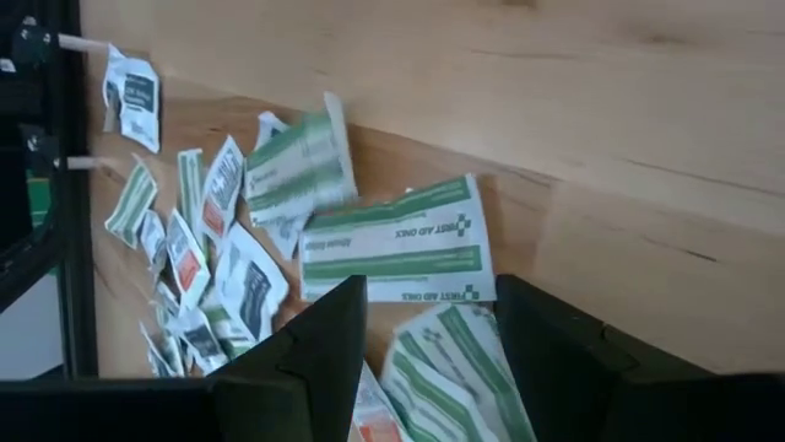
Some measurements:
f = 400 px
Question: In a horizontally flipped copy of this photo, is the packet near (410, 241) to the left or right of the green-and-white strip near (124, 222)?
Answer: Left

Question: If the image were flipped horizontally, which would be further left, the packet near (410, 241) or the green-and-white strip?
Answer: The packet

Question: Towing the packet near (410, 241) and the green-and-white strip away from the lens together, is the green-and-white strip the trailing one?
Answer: No

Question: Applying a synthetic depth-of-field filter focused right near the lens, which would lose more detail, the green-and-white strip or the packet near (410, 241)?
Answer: The green-and-white strip

